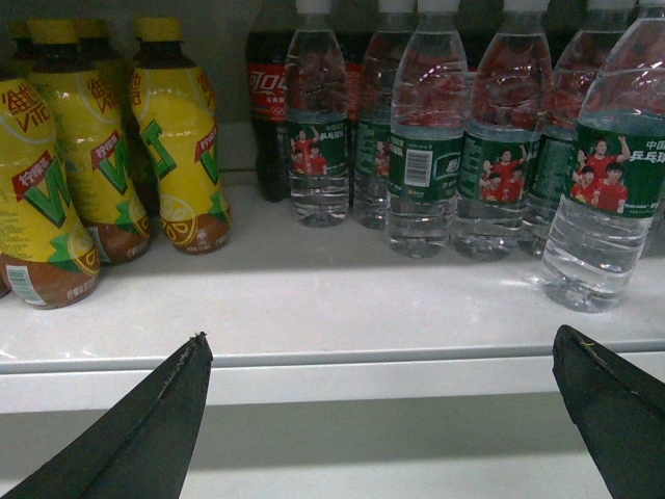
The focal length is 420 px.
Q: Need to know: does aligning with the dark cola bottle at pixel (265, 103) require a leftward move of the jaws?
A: Yes.
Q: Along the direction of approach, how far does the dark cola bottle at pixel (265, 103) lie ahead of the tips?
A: 39.8 cm.
